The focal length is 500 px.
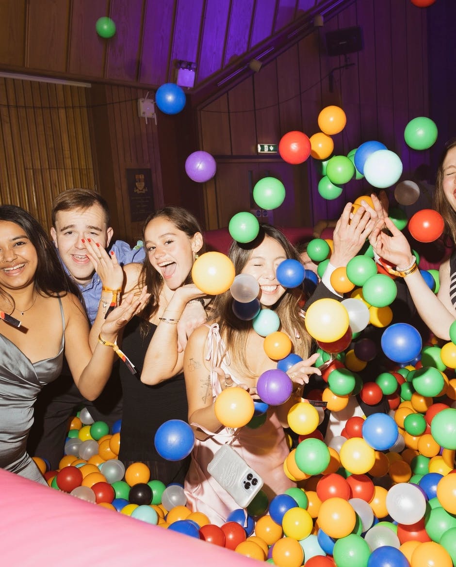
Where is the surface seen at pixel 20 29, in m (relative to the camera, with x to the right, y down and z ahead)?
(-1.76, -2.16, 4.28)

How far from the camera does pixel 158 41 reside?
525 cm

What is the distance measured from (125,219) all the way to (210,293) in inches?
164

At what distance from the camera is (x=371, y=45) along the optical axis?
23.4 ft

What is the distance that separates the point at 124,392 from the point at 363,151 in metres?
1.33

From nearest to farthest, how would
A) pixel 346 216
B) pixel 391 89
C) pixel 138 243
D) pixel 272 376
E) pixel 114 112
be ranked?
1. pixel 272 376
2. pixel 346 216
3. pixel 138 243
4. pixel 114 112
5. pixel 391 89

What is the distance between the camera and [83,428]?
9.21 ft

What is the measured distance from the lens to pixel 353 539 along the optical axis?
55.0 inches

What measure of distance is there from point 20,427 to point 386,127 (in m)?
6.95

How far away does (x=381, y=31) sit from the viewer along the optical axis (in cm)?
721

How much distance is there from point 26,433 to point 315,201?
18.7 ft

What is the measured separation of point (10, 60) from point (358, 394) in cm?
401

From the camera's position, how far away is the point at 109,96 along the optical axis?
510 cm

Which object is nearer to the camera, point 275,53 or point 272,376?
point 272,376

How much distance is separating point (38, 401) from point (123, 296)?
0.85m

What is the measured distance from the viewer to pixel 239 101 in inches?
247

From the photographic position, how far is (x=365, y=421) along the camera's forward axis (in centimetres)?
147

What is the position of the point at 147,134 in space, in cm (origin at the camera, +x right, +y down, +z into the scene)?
(-89, -164, 554)

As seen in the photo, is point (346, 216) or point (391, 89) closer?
point (346, 216)

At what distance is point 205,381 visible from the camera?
5.21ft

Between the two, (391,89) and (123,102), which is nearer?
(123,102)

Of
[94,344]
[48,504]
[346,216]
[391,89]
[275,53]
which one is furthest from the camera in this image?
[391,89]

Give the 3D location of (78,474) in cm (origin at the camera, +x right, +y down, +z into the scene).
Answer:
(-64, 81, 215)
